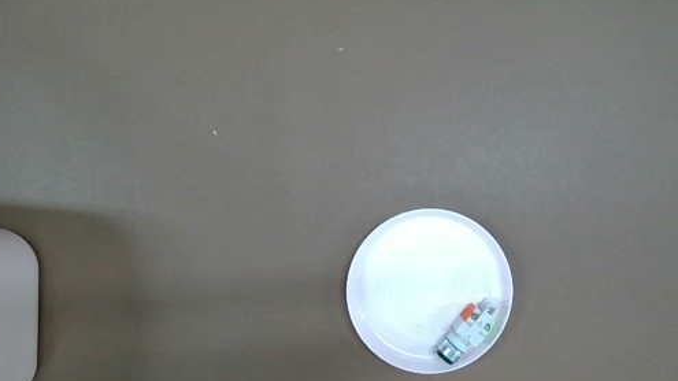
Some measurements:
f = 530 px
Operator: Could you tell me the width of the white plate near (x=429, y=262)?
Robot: For the white plate near (x=429, y=262), the width is 18.1 centimetres.
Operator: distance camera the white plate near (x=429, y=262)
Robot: Along the camera's viewing axis, the white plate near (x=429, y=262) is 60.0 centimetres out.
